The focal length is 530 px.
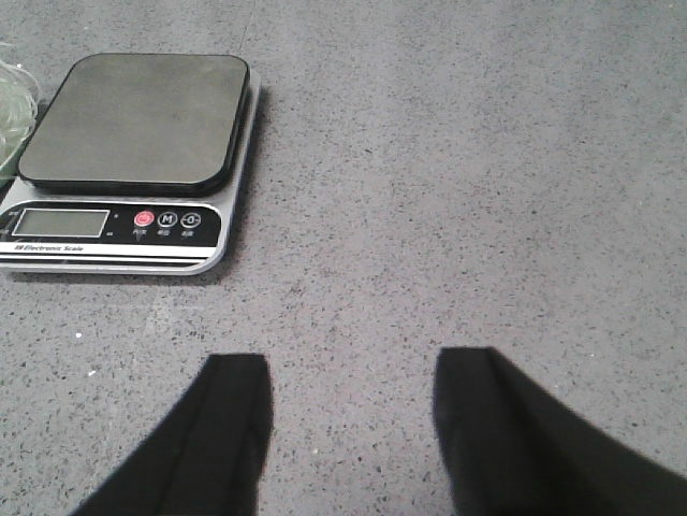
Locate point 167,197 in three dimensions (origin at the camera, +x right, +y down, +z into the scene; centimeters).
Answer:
(-11.1, -3.1, 34.2)

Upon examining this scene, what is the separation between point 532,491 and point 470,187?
31.9 cm

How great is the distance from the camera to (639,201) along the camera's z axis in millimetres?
368

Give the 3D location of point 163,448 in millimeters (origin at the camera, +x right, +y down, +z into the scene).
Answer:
(-27, 31, 81)

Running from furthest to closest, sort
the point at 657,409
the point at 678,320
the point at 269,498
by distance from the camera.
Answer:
1. the point at 678,320
2. the point at 657,409
3. the point at 269,498

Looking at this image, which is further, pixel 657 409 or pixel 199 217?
pixel 199 217

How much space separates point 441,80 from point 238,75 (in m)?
0.175

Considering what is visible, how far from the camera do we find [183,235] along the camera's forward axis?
1.061 feet

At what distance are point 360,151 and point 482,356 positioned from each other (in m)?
0.311

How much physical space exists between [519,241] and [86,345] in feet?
0.891

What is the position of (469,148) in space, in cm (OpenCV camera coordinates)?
(9.9, -7.4, 40.4)

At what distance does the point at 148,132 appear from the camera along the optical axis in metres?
0.362

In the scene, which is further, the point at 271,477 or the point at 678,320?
the point at 678,320

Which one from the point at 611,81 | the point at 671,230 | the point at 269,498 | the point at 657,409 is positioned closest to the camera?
the point at 269,498

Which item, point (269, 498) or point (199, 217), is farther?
point (199, 217)

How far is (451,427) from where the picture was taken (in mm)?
98

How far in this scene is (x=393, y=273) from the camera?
0.332 meters

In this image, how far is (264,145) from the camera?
0.407 m

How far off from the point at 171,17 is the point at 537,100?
35.6 cm

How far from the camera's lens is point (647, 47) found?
48.6 cm

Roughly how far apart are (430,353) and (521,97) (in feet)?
0.831

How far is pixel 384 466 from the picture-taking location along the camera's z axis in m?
0.261

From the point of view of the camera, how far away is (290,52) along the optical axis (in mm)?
487
